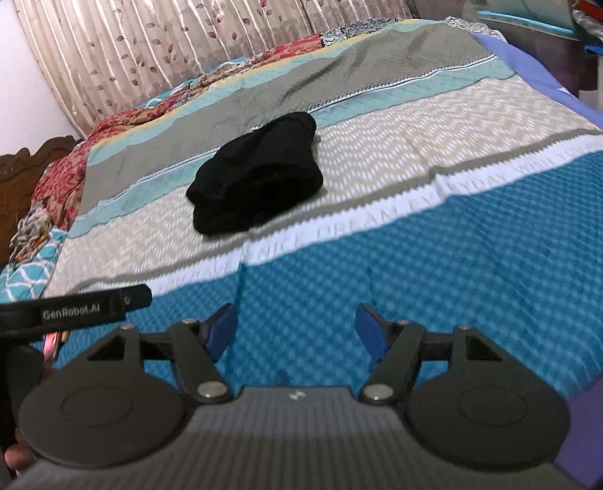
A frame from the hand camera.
From where the picture was taken, point (269, 340) is about 23 cm away.
The camera is separated from point (166, 65) by 104 cm.
Ranking point (392, 41) and point (100, 193) by depth, the farther comes out as point (100, 193).
From the camera's viewpoint, the closer of point (466, 116) and point (261, 365) is point (261, 365).
